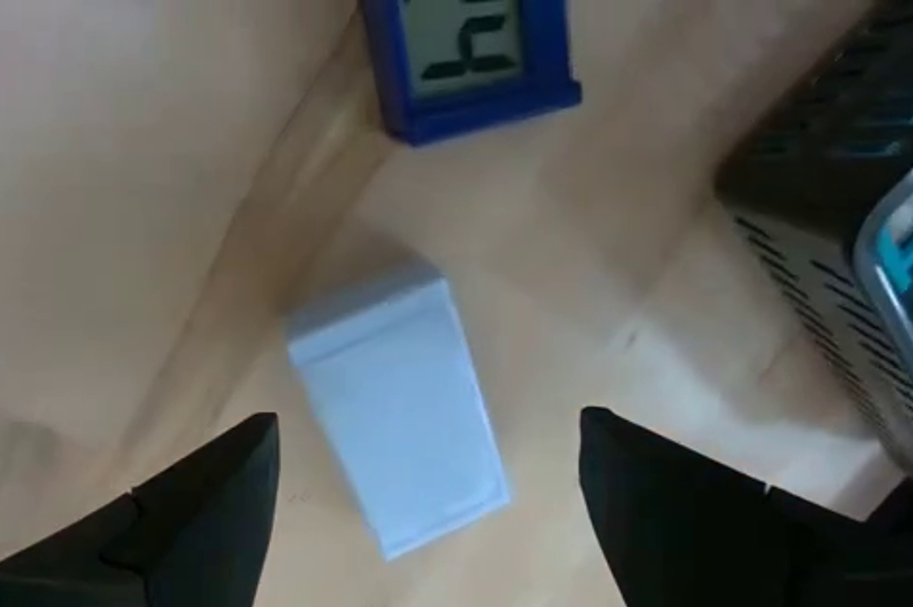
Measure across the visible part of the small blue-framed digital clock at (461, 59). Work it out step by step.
Actual span ≈ 3.6 cm
Edge pixels: (374, 75), (568, 41)
Apparent span = √((568 - 374)² + (75 - 41)²) = 197 px
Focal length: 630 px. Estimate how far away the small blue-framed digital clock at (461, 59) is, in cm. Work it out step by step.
Depth = focal length × actual span / apparent span = 630 × 3.6 / 197 = 11.5 cm
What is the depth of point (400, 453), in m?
0.137
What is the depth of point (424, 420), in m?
0.136
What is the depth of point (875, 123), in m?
0.118
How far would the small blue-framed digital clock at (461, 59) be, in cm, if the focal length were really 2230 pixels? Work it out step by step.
Depth = focal length × actual span / apparent span = 2230 × 3.6 / 197 = 40.8 cm
